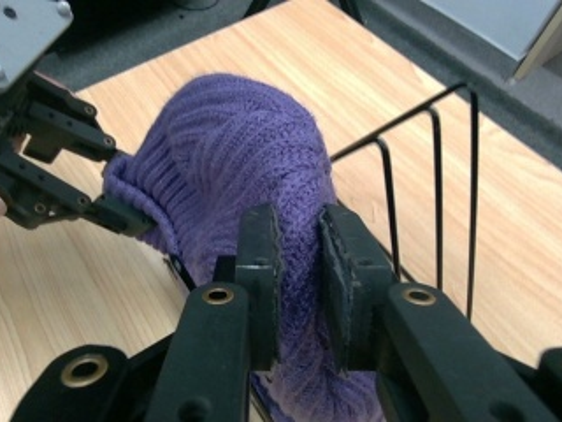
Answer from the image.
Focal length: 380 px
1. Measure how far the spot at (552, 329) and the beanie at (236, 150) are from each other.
Just about 30.3 centimetres.
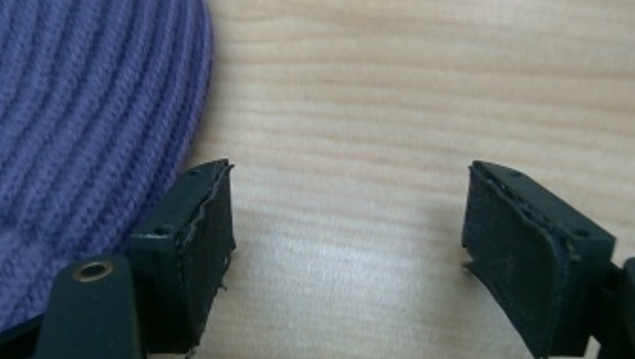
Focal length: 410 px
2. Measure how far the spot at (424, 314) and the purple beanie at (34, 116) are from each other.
Just about 12.1 centimetres.
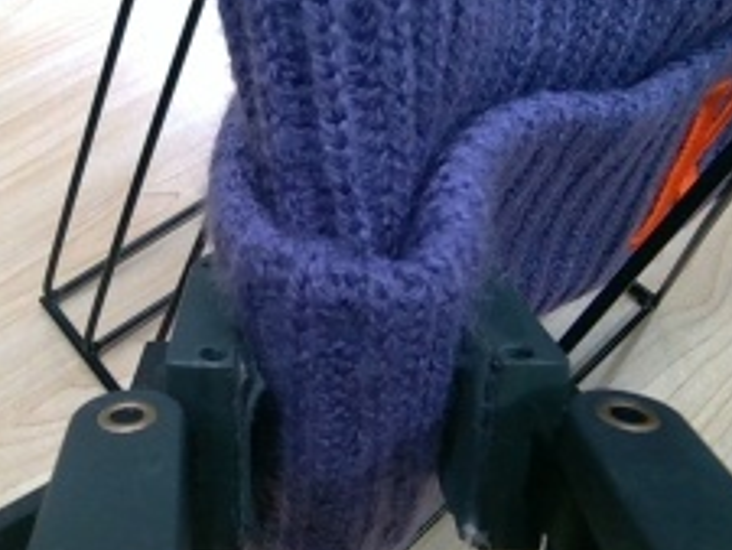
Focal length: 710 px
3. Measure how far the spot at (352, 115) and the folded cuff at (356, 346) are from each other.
Just about 2.4 centimetres.
